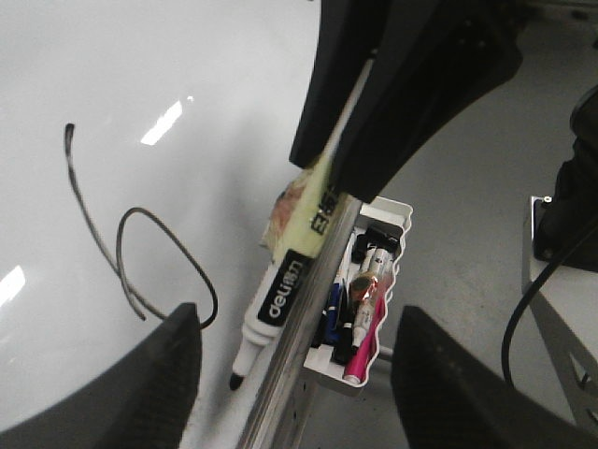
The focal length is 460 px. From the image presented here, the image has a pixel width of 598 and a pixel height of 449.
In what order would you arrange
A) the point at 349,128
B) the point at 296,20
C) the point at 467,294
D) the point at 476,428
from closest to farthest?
the point at 476,428, the point at 349,128, the point at 296,20, the point at 467,294

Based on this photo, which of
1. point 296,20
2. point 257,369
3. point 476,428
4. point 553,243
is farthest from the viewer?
point 553,243

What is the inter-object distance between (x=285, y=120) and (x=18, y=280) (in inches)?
7.11

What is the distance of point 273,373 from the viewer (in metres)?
0.236

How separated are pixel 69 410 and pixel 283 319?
4.03 inches

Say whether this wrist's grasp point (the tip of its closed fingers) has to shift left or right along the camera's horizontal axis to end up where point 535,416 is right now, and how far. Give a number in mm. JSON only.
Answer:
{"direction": "right", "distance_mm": 36}

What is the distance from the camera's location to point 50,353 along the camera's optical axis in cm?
16.5

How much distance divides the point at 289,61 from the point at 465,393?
0.276 m

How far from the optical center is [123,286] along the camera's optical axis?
19.0cm

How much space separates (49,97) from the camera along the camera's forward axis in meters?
0.188

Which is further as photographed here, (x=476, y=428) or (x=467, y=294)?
(x=467, y=294)

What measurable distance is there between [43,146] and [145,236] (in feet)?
0.175

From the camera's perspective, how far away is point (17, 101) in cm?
17.8

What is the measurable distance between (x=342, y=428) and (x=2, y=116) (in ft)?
3.299

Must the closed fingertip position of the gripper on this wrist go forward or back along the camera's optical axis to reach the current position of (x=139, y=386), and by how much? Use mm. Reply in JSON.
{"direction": "back", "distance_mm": 42}

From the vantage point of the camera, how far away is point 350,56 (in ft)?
0.502

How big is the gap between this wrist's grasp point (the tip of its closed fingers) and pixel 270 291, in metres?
0.048

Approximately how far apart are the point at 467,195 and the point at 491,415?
4.958ft

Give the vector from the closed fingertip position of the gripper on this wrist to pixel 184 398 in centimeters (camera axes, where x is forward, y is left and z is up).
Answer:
(-2.2, 2.3, -0.6)

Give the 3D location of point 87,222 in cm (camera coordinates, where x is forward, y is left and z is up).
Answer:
(18.6, 8.5, -0.7)

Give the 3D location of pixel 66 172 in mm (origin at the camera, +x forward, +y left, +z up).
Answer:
(185, 93, 13)

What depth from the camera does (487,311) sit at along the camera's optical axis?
4.008 ft

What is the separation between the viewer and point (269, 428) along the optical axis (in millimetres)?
225

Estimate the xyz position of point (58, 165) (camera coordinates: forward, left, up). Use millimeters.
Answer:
(184, 95, 16)

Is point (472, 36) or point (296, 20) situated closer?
point (472, 36)

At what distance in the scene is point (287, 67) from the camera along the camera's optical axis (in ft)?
1.028

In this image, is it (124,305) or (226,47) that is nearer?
(124,305)
